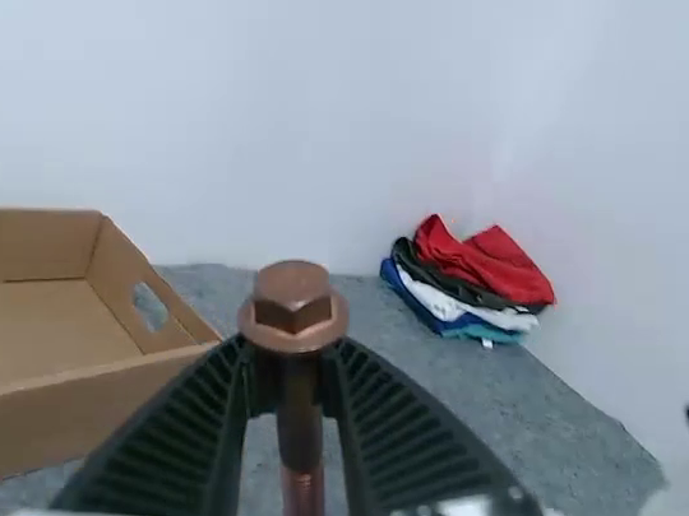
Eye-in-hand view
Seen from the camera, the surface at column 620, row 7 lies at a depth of 71.1 cm.
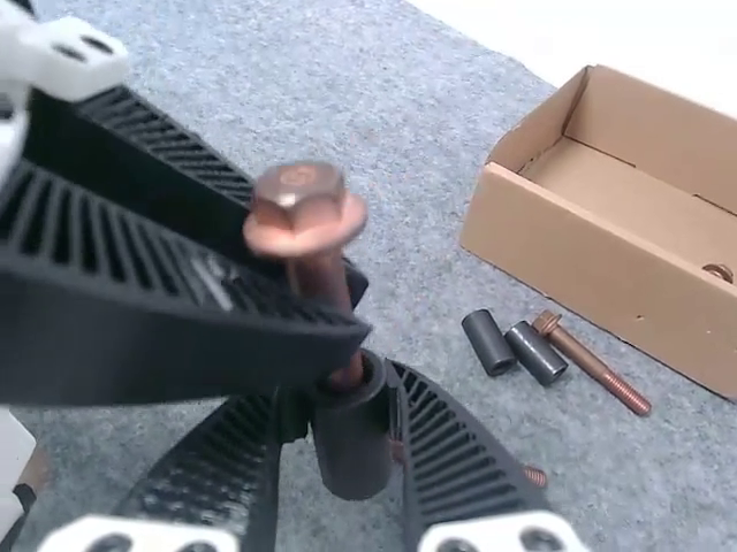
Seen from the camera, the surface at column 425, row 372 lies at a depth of 28.3 cm.
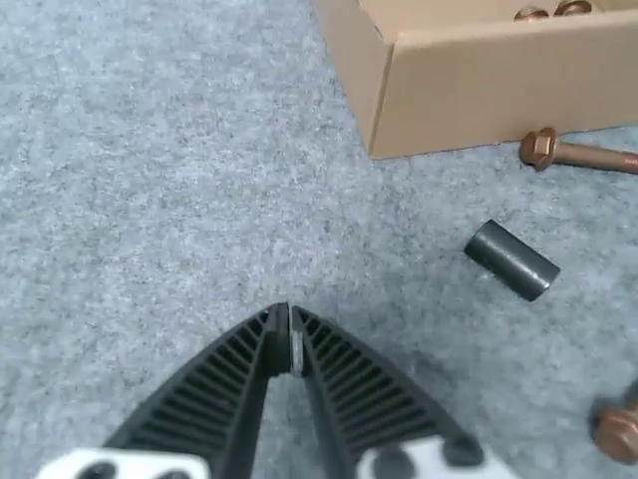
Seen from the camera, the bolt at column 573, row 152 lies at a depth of 21.8 cm.
